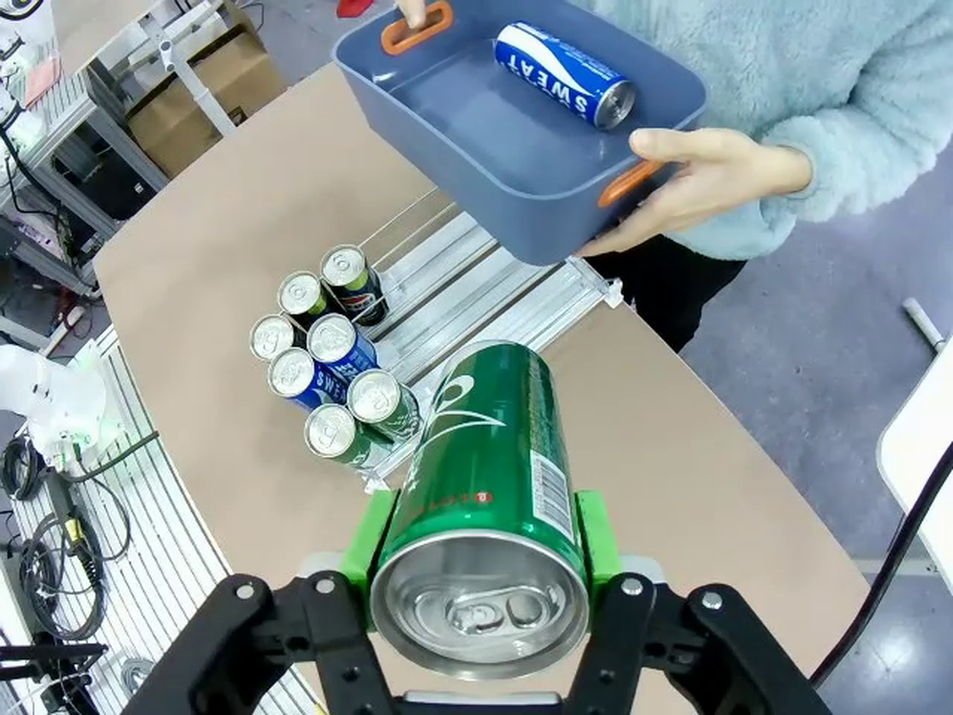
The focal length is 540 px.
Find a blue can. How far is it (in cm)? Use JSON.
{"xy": [557, 67], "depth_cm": 40.4}
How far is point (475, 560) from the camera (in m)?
0.105
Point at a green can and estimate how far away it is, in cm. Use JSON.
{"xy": [478, 589], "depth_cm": 10.6}
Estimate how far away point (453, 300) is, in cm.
66.3
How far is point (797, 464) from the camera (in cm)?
140.2
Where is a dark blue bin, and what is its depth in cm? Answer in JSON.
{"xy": [517, 160], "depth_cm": 44.0}
